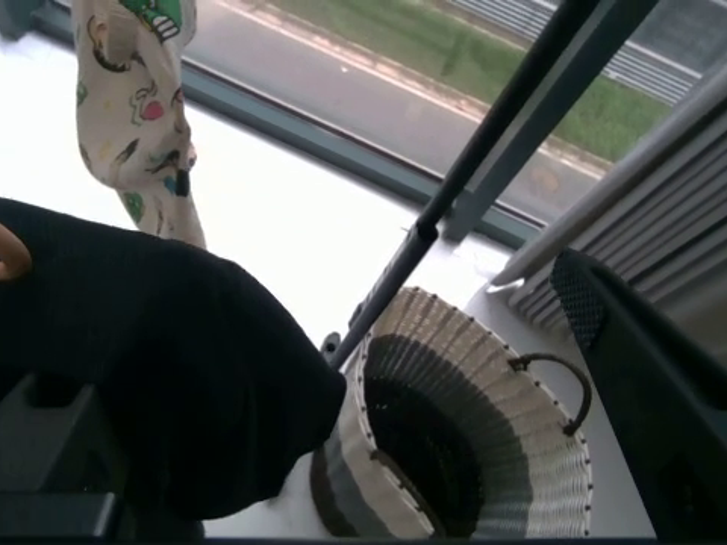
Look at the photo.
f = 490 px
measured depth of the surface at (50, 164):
1.247 m
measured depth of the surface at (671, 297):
1.230 m
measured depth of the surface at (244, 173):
1.427 m
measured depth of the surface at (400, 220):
1.511 m
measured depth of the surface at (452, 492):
1.027 m
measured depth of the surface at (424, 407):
1.057 m
